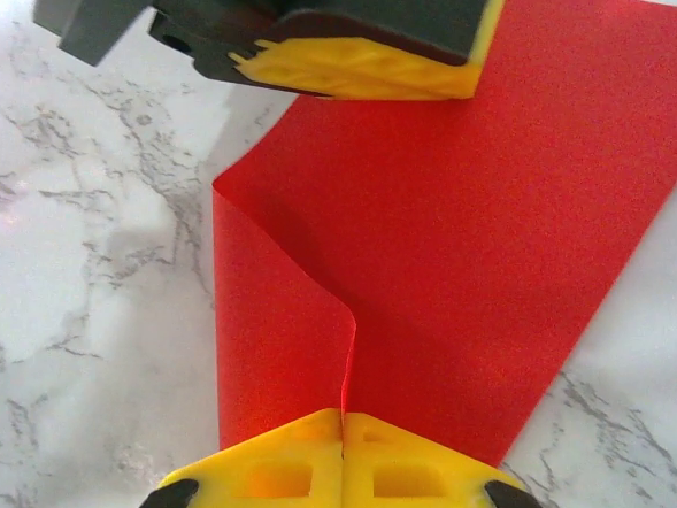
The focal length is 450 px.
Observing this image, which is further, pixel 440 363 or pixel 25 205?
pixel 25 205

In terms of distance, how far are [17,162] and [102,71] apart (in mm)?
43

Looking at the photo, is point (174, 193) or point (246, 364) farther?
point (174, 193)

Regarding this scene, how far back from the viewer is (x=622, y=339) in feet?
0.314

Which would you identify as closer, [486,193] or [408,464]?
[408,464]

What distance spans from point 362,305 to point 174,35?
69mm

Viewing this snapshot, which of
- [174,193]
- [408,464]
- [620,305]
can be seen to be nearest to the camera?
[408,464]

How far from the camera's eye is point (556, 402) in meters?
0.095

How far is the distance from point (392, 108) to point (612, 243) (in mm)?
62

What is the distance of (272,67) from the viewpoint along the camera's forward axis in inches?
3.68

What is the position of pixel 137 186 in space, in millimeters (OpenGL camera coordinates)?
(-62, 21, -140)

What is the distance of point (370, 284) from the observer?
4.22 inches

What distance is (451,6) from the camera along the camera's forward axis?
7.9 centimetres

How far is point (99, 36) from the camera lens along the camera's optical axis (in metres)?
0.089

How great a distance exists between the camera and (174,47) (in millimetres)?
96

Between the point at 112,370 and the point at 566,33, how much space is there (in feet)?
0.496

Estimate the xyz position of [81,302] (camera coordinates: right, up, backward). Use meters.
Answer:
(-0.075, -0.014, -0.131)

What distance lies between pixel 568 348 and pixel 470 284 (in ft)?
0.081

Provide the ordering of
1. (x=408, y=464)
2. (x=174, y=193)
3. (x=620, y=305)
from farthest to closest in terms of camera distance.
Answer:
(x=174, y=193), (x=620, y=305), (x=408, y=464)

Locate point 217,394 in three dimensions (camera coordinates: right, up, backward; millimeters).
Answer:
(-30, -35, -113)

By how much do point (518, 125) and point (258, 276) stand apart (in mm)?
75

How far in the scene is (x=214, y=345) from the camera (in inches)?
4.62

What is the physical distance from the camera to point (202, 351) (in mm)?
118
